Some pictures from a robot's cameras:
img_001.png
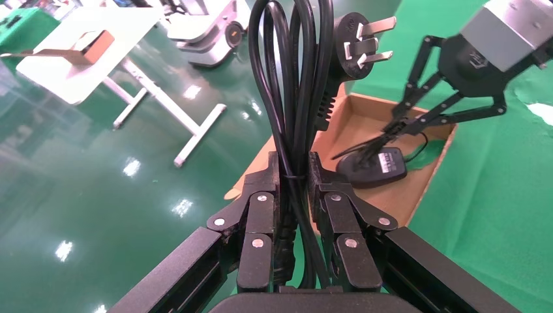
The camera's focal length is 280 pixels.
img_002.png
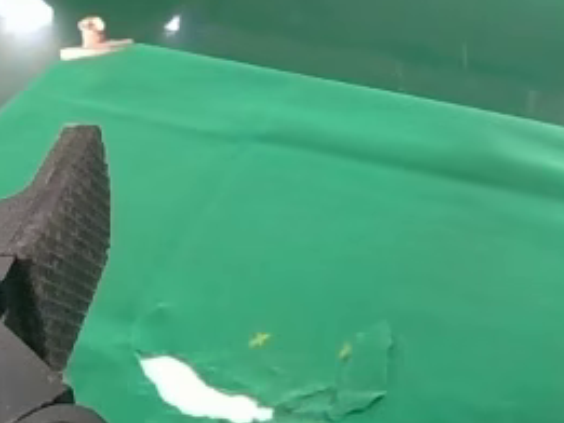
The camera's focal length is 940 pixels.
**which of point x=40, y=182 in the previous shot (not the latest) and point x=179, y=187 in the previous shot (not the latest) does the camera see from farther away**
For point x=40, y=182 in the previous shot (not the latest) versus point x=179, y=187 in the previous shot (not the latest), the deeper object is point x=40, y=182 in the previous shot (not the latest).

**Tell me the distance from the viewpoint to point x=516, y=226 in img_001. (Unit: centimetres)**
The range from the camera to point x=516, y=226 in img_001 is 36cm.

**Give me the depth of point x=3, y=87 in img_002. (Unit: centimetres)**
The depth of point x=3, y=87 in img_002 is 234cm.

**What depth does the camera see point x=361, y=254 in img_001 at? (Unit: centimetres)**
The z-distance from the camera to point x=361, y=254 in img_001 is 9cm.

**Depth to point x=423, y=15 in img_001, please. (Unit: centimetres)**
The range from the camera to point x=423, y=15 in img_001 is 59cm.

